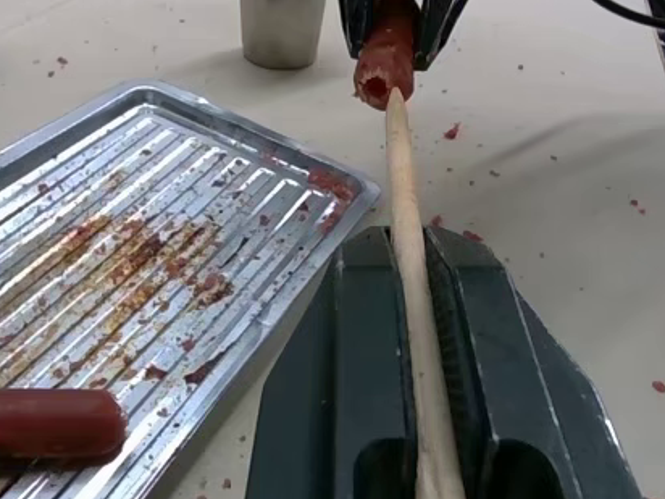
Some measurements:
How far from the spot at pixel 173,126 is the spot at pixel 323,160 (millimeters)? Approx. 78 mm
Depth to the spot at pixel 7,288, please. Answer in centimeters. Approx. 22.4 cm
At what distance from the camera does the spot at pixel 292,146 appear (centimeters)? Approx. 30.2 cm
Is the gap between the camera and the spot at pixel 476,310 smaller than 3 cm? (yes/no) No
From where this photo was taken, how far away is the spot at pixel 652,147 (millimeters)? Approx. 361 mm
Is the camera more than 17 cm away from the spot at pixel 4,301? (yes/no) Yes
